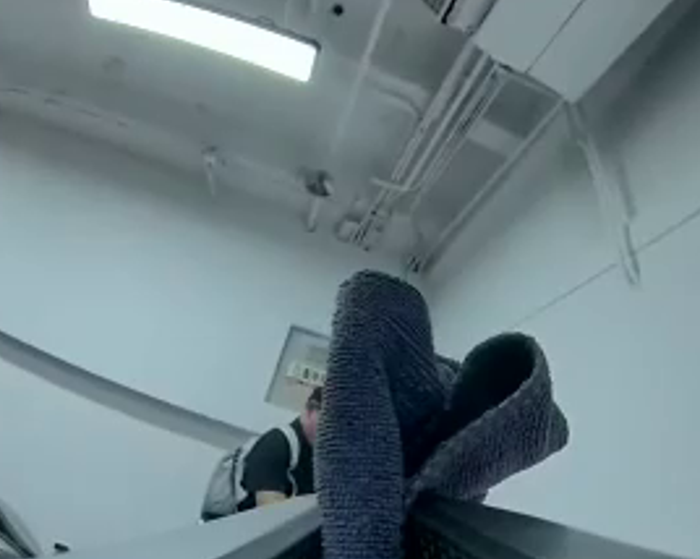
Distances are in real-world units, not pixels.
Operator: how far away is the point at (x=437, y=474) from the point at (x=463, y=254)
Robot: 2.63 meters
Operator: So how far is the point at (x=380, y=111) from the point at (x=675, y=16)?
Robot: 1.62 meters
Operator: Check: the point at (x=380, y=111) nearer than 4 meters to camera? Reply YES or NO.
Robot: YES
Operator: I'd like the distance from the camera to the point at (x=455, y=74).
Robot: 1.80 meters
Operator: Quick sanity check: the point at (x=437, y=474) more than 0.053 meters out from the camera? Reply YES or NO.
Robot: YES
